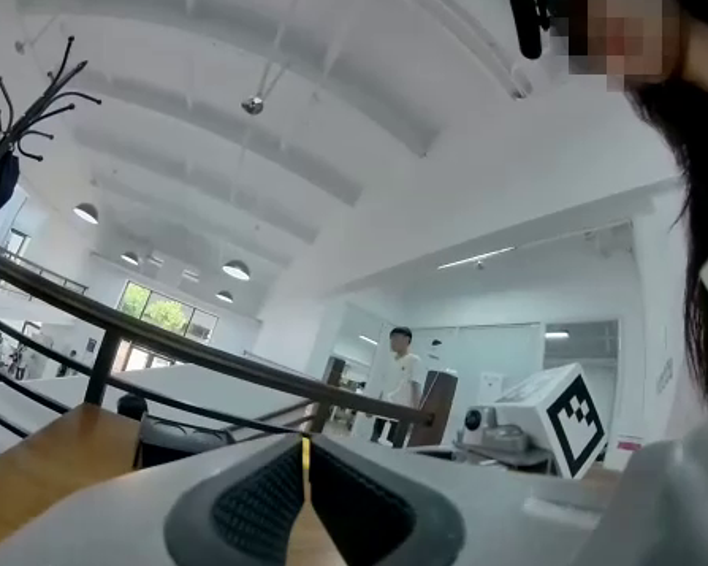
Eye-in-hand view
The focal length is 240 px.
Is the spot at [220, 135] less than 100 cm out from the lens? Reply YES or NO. NO
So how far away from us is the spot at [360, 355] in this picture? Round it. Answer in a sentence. Along the camera's viewing axis, the spot at [360, 355] is 388 cm out.
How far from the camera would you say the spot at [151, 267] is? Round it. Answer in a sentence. Relative to the camera, the spot at [151, 267] sits at a depth of 444 cm.
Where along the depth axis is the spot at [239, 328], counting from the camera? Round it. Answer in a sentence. Measured from the camera, the spot at [239, 328] is 520 cm away.
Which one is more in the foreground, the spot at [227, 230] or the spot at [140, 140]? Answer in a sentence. Of the spot at [227, 230] and the spot at [140, 140], the lower depth value goes to the spot at [140, 140].
